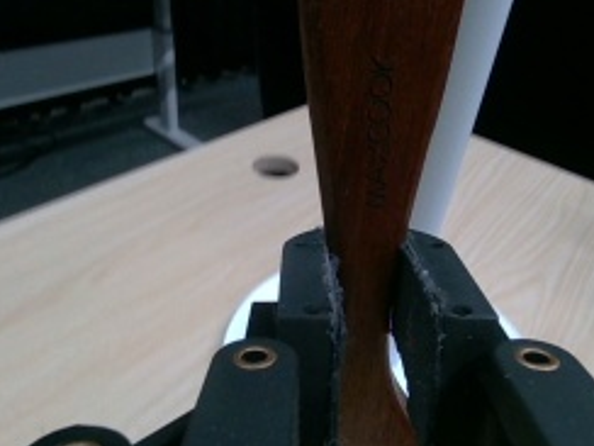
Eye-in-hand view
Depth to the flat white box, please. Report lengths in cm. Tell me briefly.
This photo doesn't show any flat white box.
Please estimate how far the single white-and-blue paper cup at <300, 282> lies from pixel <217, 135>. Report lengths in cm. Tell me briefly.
I can't find the single white-and-blue paper cup in this picture.
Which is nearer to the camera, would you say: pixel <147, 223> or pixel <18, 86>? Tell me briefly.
It's pixel <147, 223>.
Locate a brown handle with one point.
<373, 193>
